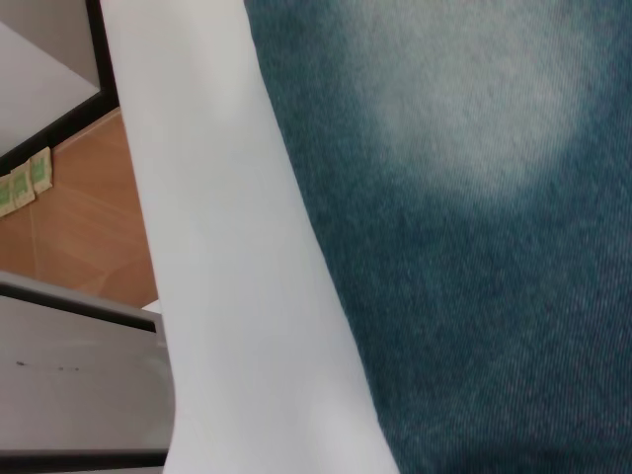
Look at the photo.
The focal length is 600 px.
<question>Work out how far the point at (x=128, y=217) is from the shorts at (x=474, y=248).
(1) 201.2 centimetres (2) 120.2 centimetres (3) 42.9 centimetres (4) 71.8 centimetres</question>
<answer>2</answer>
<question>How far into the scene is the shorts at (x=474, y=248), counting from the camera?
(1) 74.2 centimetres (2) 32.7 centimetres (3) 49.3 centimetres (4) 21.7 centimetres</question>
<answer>4</answer>
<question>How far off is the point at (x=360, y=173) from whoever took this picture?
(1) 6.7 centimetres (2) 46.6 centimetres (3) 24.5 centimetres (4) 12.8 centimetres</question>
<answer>3</answer>
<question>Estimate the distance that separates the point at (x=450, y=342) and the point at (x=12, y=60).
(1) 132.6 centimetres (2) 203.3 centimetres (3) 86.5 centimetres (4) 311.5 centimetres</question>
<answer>1</answer>
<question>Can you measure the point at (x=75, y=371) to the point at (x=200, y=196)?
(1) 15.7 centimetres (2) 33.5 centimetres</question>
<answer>2</answer>
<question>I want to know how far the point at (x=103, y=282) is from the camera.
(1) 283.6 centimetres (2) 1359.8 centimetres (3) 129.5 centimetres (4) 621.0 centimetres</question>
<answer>3</answer>
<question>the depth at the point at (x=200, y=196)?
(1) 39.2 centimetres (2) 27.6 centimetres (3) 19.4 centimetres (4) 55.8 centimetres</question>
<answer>2</answer>
